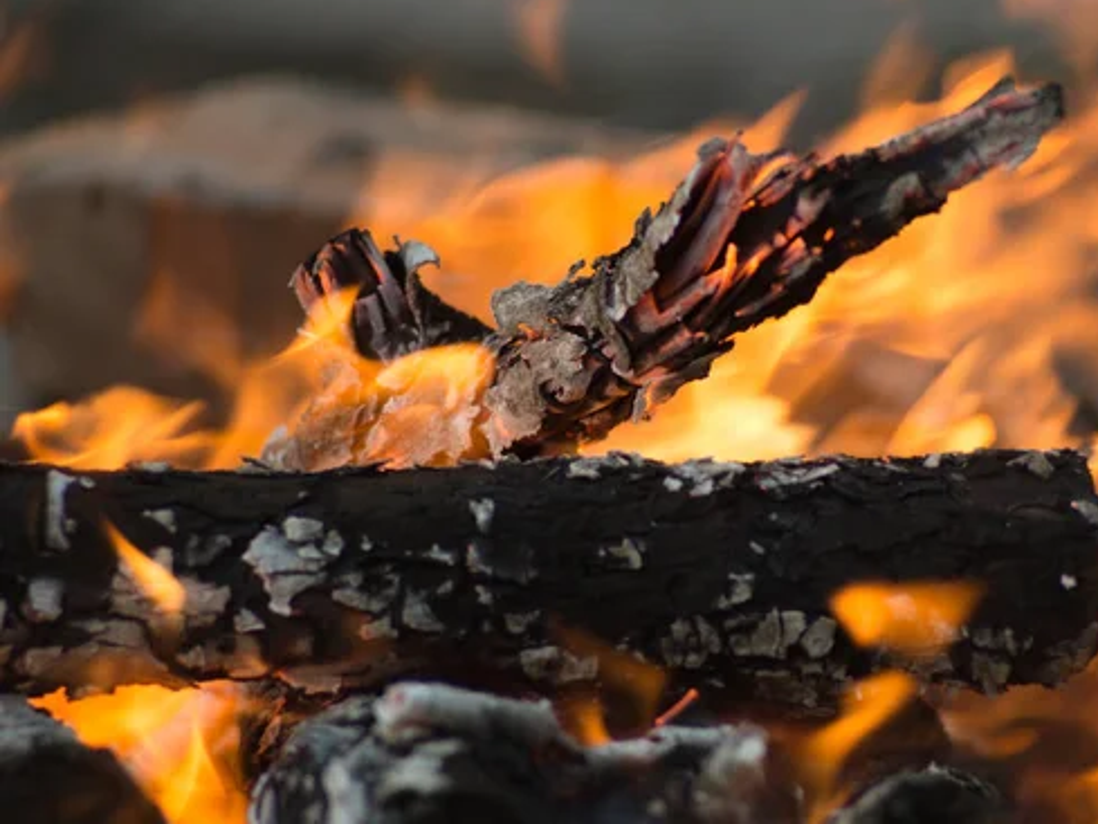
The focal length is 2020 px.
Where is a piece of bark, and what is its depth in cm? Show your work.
Pixel: (650, 288)
Edges: (266, 450), (1060, 113)
Span in pixels = √((1060 − 266)² + (450 − 113)²) = 863 px
True span ≈ 25.0 cm
Depth = focal length × true span ÷ span in pixels = 2020 × 25.0 ÷ 863 = 58.5 cm
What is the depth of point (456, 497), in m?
0.542
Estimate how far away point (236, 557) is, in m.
0.529
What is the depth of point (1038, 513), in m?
0.552
